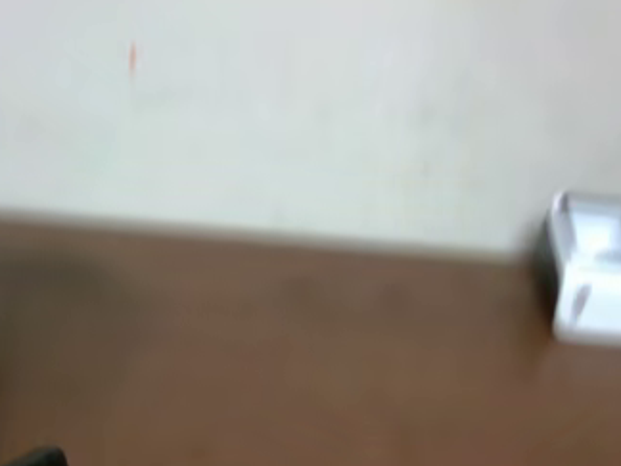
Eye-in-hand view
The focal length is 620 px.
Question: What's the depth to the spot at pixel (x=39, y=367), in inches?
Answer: Approximately 17.5 in.

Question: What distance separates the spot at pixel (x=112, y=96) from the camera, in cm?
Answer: Approximately 61.2 cm.

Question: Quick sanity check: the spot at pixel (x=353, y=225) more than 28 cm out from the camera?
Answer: Yes.

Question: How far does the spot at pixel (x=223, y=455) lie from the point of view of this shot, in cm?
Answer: Approximately 37.6 cm.

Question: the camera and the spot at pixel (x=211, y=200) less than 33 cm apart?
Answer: No.

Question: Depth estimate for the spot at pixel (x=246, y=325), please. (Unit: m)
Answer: Approximately 0.503 m.

